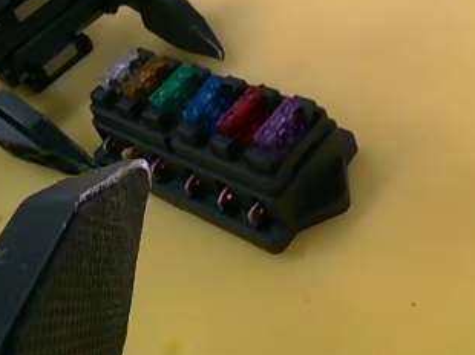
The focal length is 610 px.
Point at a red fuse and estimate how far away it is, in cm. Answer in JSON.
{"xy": [248, 112], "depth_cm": 19.1}
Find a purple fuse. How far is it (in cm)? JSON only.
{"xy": [284, 129], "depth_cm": 18.0}
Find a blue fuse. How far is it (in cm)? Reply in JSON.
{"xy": [218, 94], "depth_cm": 19.9}
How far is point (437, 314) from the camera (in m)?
0.16
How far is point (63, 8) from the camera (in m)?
0.27
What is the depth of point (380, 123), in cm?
21.7
